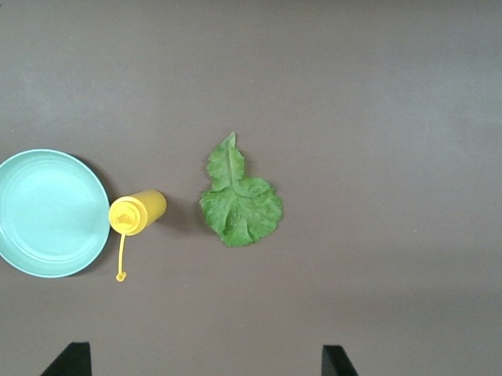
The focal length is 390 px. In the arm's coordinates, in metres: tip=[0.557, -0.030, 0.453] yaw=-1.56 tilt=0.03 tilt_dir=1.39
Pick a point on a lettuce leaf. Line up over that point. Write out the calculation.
Lettuce leaf: at (241, 206)
Spot straight below the gripper: (235, 218)
Offset right in the picture ≈ 0.009 m
Offset up in the picture ≈ 0.017 m
Picture right, in the arm's axes = (cos(yaw), sin(yaw)) = (cos(-1.56), sin(-1.56)) = (0.011, -1.000)
Picture up, in the arm's axes = (-sin(yaw), cos(yaw)) = (1.000, 0.011)
Move = offset right · picture right + offset up · picture up = 0.009 · (0.011, -1.000) + 0.017 · (1.000, 0.011) = (0.017, -0.009) m
Target = tip + move = (0.557, -0.030) + (0.017, -0.009) = (0.574, -0.039) m
Length of the move = √(0.017² + (-0.009)²) = 0.019 m
Already lined up (within 0.02 m)? 0.019 < 0.02, so yes
